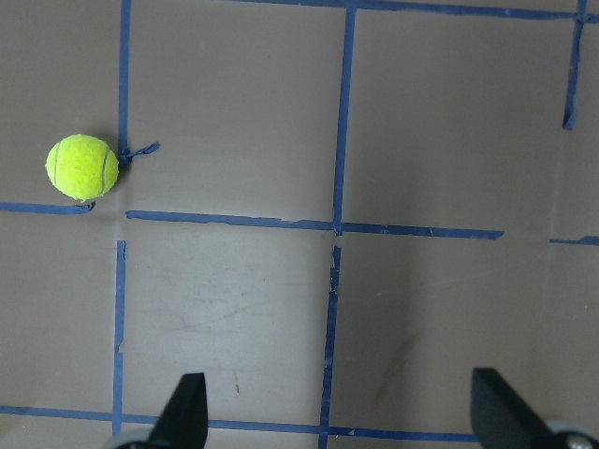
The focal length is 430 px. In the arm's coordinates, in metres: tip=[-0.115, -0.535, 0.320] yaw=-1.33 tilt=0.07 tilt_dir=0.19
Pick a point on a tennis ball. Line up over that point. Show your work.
Tennis ball: pixel (81, 166)
Going straight down, the gripper lands at: (314, 264)
Gap right in the image ≈ -0.224 m
Gap up in the image ≈ 0.108 m
Image right, in the arm's axes = (cos(yaw), sin(yaw)) = (cos(-1.33), sin(-1.33)) = (0.238, -0.971)
Image up, in the arm's axes = (-sin(yaw), cos(yaw)) = (0.971, 0.238)
Move = gap right × image right + gap up × image up = -0.224 × (0.238, -0.971) + 0.108 × (0.971, 0.238) = (0.052, 0.243) m
New position = tip + move = (-0.115, -0.535) + (0.052, 0.243) = (-0.063, -0.292) m
Distance to move = √(0.052² + 0.243²) = 0.249 m
Lined up already (within 0.02 m)? 0.249 ≥ 0.02, so no
